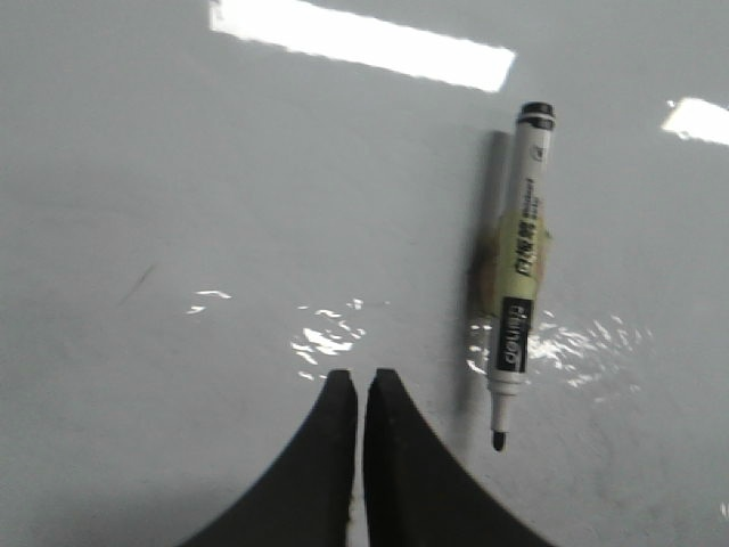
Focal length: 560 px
- What's the distance to the point at column 394, row 250 from the camera position? No need to be exact. Reply in plain English.
- Roughly 0.22 meters.
- Along the viewing direction, how far away is the point at column 214, row 460? No need to be exact. Reply in plain English.
- Roughly 0.20 meters from the viewpoint.
- Which would the camera see as farther away: the point at column 337, row 45 or the point at column 252, row 516? Reply in plain English.
- The point at column 337, row 45, it's more distant.
- So how far is the point at column 337, row 45 from the point at column 335, row 425? No need to be exact. Reply in plain English.
- Somewhere around 0.17 meters.
- The point at column 335, row 425 or the point at column 450, row 353, which one's closer? Reply in plain English.
- The point at column 335, row 425 is closer to the camera.
- is the camera less than 0.32 meters away from the point at column 492, row 55
(Y/N)
- Y
